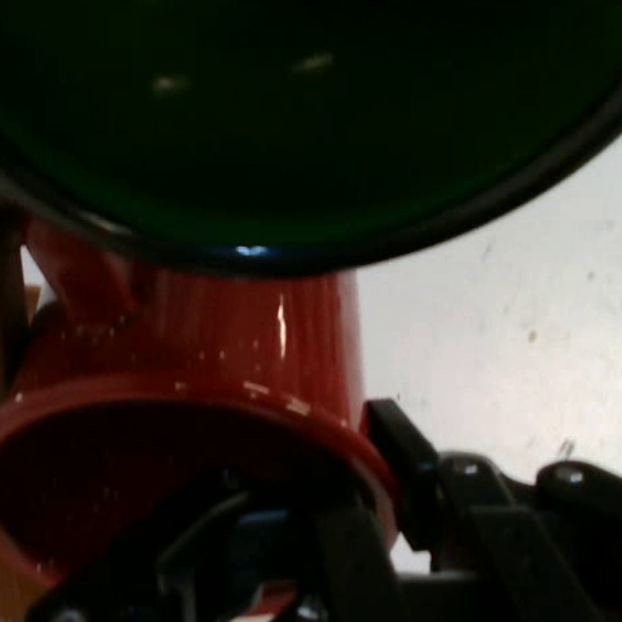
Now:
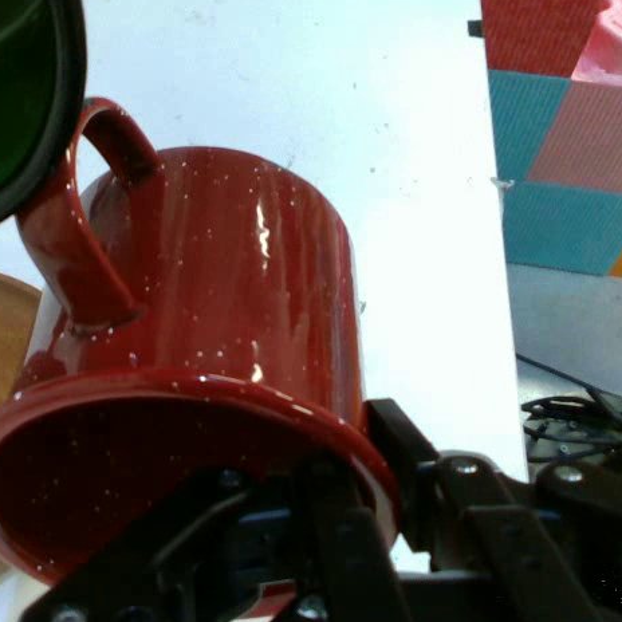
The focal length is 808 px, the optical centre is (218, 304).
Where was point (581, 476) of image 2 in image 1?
on the gripper
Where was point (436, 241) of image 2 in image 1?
out of view
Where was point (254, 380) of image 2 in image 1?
moved
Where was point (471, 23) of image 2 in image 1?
out of view
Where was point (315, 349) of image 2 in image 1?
moved
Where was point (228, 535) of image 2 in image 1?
moved
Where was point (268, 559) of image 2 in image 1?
moved
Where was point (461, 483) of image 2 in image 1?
on the gripper
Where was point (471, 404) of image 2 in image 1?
out of view
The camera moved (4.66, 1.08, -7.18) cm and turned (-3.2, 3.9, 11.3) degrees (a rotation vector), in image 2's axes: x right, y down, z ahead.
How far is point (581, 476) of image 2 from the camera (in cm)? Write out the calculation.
Same point in image 1: it moves with the camera, so can't triangulate
Depth ≈ 13.9 cm
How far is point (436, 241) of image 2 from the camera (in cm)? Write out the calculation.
Same point in image 1: out of view, so can't triangulate
Depth ≈ 40.4 cm
